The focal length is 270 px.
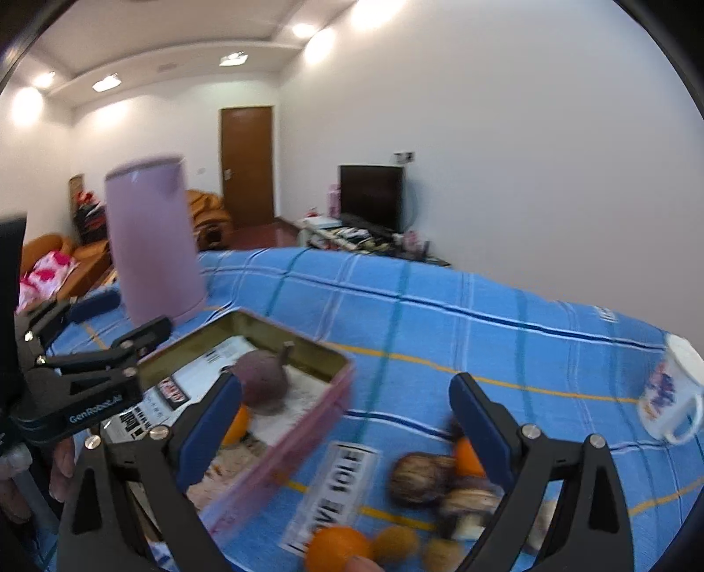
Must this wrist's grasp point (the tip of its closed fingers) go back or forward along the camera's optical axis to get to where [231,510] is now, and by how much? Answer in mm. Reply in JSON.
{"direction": "back", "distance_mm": 23}

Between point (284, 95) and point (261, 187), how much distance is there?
1.596 metres

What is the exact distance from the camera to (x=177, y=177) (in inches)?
10.46

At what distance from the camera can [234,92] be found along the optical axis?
306.6cm

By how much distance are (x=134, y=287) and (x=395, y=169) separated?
1639 mm

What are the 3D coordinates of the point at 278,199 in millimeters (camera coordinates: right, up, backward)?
(-1104, 1712, -4226)

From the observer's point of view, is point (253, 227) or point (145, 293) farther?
point (253, 227)

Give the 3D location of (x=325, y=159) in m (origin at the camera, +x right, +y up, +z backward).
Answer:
(-0.191, 1.492, -2.571)

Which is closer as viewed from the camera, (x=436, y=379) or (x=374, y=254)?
(x=436, y=379)

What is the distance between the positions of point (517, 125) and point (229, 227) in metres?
3.181

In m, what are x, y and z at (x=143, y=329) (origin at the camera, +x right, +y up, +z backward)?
(-0.129, -0.018, -0.137)

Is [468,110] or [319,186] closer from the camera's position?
[468,110]

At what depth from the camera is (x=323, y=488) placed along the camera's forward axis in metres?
0.150

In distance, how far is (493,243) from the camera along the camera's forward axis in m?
1.238

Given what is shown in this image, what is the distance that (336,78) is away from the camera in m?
2.013

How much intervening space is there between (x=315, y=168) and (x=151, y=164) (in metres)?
2.934

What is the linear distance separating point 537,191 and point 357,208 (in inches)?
53.75

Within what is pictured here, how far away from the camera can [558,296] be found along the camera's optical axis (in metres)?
0.962

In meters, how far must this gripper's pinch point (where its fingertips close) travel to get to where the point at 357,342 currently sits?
0.161

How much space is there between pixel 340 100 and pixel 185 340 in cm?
269.7

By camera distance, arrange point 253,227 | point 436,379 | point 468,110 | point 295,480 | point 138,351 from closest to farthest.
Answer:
point 138,351
point 295,480
point 436,379
point 468,110
point 253,227

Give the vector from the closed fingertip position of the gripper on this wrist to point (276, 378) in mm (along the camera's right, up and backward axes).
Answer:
(-54, -24, -71)

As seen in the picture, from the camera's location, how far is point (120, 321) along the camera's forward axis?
1.022ft

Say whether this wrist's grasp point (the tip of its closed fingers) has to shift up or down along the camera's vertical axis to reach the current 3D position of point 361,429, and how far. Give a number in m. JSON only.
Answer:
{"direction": "down", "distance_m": 0.065}

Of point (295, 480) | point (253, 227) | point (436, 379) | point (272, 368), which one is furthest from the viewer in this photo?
point (253, 227)

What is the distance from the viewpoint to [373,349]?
28.0cm

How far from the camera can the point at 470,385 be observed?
3.69 inches
